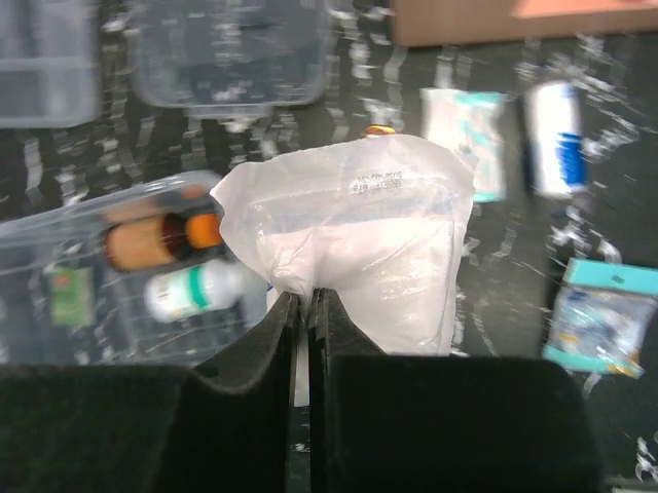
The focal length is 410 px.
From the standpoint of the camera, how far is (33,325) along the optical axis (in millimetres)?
435

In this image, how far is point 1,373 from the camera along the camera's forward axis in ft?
0.107

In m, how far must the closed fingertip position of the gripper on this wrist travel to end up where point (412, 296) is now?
0.040

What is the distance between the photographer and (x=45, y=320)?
0.432 m

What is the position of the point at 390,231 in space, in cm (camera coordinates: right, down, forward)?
(2.2, -0.7, 14.8)

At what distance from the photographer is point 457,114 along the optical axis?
32.5 centimetres

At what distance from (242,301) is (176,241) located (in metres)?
0.081

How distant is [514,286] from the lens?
1.116 ft

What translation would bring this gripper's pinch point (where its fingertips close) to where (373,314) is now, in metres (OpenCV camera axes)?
(0.025, 0.008, 0.004)

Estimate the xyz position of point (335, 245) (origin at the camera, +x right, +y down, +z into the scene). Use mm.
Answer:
(2, -2, 146)

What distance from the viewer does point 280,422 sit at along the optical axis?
0.082m

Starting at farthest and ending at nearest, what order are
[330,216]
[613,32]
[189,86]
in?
1. [189,86]
2. [613,32]
3. [330,216]

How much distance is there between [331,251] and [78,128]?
1.214ft

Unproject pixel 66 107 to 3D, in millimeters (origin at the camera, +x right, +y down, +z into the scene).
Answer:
(-259, -141, 393)

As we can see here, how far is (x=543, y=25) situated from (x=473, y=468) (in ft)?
1.143

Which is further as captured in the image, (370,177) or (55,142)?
(55,142)

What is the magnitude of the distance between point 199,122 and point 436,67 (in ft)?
0.700

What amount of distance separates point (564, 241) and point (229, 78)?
319 millimetres

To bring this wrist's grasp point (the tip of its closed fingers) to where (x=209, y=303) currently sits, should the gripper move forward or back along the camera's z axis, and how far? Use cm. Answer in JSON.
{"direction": "forward", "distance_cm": 19.3}

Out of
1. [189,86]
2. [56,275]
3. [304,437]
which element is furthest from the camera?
[56,275]

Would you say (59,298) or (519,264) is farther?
(59,298)

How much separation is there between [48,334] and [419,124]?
0.437 metres

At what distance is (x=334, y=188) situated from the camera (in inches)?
5.83

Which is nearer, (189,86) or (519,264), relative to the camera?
(519,264)

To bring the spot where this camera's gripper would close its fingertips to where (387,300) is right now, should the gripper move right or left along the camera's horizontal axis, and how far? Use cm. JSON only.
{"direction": "right", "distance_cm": 3.0}

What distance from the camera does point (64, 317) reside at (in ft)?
1.399

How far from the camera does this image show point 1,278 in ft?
1.427
